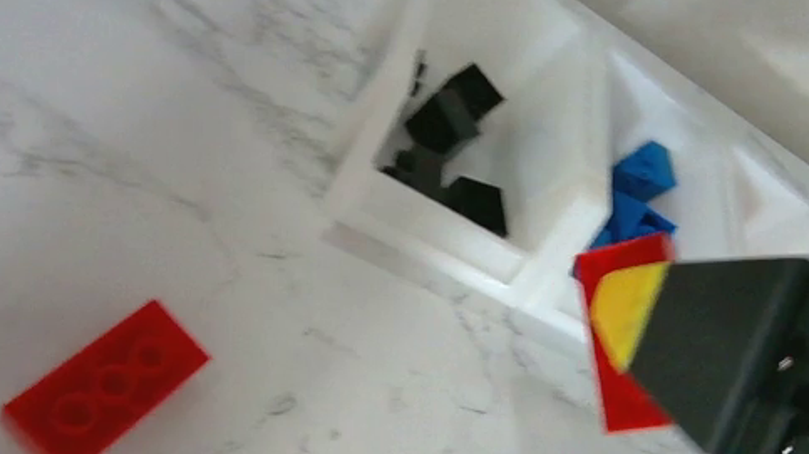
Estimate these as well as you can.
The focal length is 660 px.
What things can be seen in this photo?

There are red, black and blue toy bricks, a white container with compartments, a marble-patterned surface and a black gripper with a yellow tip.

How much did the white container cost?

I can't tell the price of the container from the photo.

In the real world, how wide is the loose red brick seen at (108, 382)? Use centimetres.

3.1 cm.

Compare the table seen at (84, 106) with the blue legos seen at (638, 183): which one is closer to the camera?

The table.

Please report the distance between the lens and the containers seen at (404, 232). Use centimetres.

31.2 cm.

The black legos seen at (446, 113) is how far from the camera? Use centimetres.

36.3 cm.

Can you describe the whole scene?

A white container with compartments sits on a white marble-patterned surface, with black pieces in one compartment and blue pieces in another. One red brick lies on the surface at the lower left, and another red piece is by the black and yellow gripper at the right. The picture is slightly blurry.

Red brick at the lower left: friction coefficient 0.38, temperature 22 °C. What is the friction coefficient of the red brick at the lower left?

Its friction coefficient is given as 0.38.

